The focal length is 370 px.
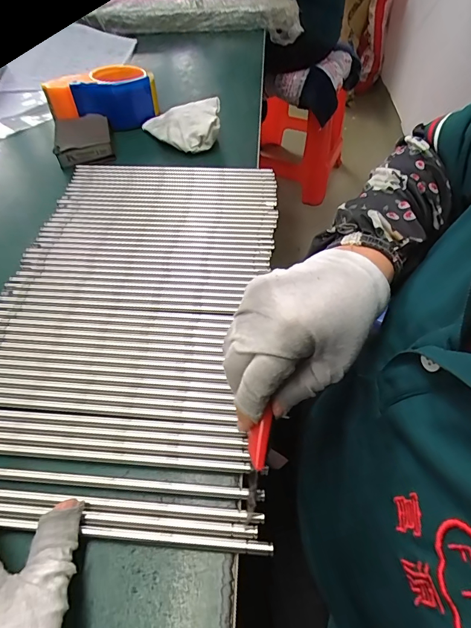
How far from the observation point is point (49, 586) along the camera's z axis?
0.631 feet

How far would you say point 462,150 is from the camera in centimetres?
27.7

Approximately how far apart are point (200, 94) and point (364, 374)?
57.1 cm

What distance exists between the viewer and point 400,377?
0.20 meters

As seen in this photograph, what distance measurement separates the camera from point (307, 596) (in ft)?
1.03

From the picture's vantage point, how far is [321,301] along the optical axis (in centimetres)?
22.0

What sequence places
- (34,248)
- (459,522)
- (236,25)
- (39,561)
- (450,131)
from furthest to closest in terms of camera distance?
1. (236,25)
2. (34,248)
3. (450,131)
4. (39,561)
5. (459,522)

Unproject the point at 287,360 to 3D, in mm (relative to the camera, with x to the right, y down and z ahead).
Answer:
(29, 26, 213)

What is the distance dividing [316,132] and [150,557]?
1378 millimetres

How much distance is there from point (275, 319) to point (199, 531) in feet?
0.45

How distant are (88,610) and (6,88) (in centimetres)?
69.8

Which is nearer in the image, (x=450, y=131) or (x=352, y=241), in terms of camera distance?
(x=352, y=241)

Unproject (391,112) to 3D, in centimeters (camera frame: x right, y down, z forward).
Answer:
(90.5, -116.8, 217.4)

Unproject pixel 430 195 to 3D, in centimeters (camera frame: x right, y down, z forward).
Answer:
(14.7, -8.9, 28.2)

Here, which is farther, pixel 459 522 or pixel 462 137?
pixel 462 137

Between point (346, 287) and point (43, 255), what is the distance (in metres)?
0.30

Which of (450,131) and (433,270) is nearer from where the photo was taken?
(433,270)

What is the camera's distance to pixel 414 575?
0.542 ft

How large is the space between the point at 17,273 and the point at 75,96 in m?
0.28

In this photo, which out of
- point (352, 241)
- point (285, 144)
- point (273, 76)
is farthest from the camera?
point (285, 144)

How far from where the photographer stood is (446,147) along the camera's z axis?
29.1 cm

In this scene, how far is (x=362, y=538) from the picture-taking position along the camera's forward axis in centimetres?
22.0

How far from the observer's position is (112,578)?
0.723ft
